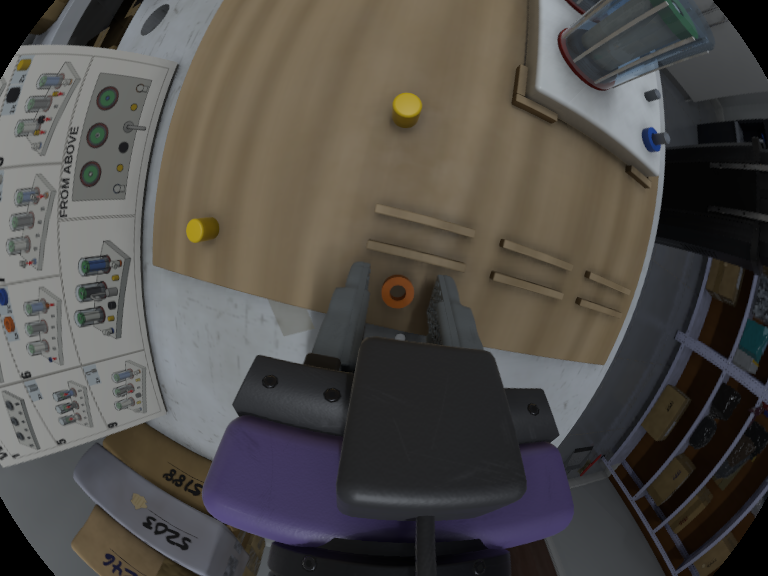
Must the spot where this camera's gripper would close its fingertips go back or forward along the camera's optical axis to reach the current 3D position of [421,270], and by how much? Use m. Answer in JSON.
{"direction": "forward", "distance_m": 0.022}

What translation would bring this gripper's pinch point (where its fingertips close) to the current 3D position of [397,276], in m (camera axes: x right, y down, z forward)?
(-0.001, -0.008, 0.017)

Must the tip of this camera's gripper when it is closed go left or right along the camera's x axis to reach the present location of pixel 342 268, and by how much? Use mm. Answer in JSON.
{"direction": "left", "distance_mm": 39}

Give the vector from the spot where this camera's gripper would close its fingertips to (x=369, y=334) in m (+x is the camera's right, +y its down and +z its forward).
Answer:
(-0.021, 0.037, 0.049)

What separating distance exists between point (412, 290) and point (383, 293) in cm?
2.0

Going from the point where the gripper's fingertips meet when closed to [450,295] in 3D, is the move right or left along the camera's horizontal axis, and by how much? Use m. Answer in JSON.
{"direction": "right", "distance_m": 0.024}

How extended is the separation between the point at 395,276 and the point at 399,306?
21mm

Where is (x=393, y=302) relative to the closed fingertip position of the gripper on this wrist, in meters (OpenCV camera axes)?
(-0.003, 0.010, 0.020)

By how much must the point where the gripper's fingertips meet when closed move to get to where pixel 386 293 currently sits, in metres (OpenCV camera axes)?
(-0.008, 0.004, 0.018)

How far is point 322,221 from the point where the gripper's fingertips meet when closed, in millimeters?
70

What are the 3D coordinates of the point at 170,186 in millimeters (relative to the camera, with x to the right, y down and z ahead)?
(-183, -87, 161)

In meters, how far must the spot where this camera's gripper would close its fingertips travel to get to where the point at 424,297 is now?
0.034

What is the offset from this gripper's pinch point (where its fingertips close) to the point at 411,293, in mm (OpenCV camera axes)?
(9, 4, 18)

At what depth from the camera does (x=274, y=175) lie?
0.162 m

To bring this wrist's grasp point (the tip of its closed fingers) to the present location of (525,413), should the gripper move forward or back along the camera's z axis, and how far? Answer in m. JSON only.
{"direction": "back", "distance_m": 0.092}

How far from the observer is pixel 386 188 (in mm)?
165

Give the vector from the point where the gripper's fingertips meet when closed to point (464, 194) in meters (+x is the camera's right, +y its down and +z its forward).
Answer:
(0.045, -0.063, 0.007)

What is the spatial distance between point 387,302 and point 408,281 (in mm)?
20

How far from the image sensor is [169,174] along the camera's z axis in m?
0.158

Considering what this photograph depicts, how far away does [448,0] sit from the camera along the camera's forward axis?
0.116 m
